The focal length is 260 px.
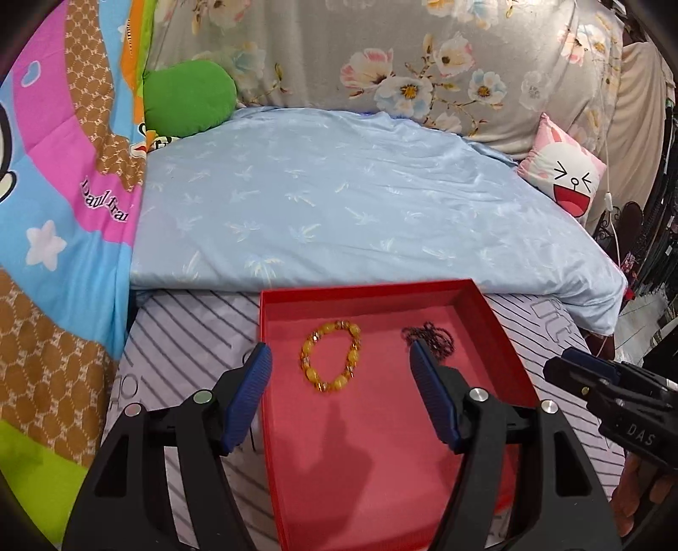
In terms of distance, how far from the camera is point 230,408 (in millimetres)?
70

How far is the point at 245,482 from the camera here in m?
0.150

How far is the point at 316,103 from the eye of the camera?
79.4 centimetres

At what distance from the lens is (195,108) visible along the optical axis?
1.838 ft

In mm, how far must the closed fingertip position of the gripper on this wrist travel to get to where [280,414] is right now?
119

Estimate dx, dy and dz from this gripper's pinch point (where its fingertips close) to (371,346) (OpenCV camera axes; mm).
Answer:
(34, 38, 129)

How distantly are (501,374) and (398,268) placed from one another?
0.172m

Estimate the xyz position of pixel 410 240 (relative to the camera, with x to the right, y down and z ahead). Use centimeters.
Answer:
(9.8, -4.8, 34.4)

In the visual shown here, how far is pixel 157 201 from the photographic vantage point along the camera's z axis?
325mm

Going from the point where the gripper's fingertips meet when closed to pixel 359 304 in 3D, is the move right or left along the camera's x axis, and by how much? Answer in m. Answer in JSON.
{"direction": "right", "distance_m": 0.022}

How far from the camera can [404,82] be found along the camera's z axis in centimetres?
73.0

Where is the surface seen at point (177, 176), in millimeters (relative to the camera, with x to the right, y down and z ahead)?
(-301, -185, 392)

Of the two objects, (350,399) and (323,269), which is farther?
(323,269)

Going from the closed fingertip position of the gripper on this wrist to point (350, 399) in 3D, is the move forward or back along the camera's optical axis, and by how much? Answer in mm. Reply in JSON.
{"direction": "forward", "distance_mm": 86}

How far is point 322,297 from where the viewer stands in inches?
9.92

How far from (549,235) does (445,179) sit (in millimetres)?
297

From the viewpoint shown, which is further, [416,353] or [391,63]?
[391,63]

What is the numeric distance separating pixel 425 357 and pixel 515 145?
3.879ft

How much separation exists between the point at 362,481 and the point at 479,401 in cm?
16.0

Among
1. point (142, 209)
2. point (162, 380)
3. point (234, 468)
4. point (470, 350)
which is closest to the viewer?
point (234, 468)

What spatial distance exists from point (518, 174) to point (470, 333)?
0.889m

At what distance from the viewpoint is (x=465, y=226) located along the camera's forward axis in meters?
0.397

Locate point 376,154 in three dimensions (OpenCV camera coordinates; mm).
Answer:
(92, -295, 582)

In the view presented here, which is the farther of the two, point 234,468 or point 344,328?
point 344,328

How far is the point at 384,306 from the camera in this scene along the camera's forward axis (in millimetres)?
281

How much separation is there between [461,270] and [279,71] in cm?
85.3

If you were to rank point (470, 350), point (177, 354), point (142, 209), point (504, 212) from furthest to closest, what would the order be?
point (504, 212), point (142, 209), point (470, 350), point (177, 354)
